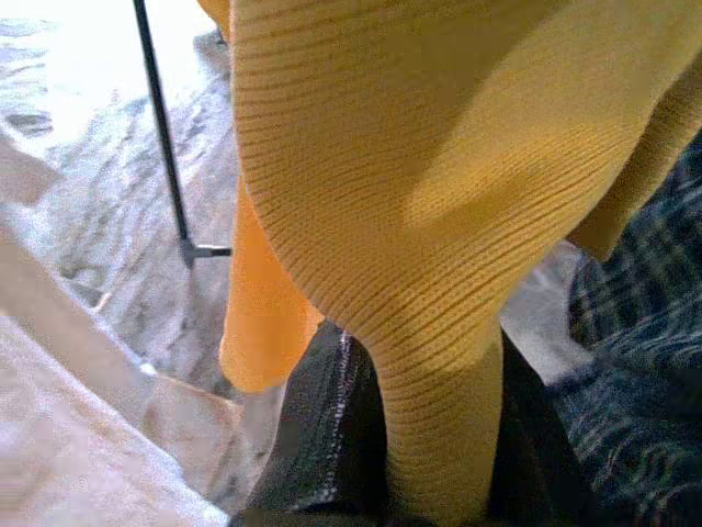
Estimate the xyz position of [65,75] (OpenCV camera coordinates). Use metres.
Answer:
(-0.674, -0.433, 1.048)

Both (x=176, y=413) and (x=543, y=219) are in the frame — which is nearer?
(x=543, y=219)

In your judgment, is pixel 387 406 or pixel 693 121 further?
pixel 693 121

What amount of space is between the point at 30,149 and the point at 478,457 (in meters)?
1.147

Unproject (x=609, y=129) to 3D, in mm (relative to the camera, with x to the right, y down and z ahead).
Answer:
(40, -20, 68)

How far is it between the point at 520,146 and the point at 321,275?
33mm

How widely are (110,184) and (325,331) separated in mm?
992

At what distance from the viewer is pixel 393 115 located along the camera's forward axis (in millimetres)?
56

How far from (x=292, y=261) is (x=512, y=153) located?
0.034 m

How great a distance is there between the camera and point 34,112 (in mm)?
982

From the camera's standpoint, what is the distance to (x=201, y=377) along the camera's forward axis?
2.539 feet

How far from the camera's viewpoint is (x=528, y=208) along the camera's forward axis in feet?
0.207

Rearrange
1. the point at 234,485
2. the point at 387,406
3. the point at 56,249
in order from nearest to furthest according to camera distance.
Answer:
1. the point at 387,406
2. the point at 234,485
3. the point at 56,249

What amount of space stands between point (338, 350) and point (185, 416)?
0.766m

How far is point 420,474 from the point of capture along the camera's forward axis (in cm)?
5.7

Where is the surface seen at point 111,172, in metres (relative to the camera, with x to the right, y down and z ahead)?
(-0.503, -0.180, 0.932)

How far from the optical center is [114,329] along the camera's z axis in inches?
31.15

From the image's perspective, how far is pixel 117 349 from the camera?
2.463 ft

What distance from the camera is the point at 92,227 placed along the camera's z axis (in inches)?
34.21

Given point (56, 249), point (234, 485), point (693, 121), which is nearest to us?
point (693, 121)

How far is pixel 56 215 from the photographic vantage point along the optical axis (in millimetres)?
875

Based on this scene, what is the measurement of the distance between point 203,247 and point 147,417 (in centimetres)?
32.7
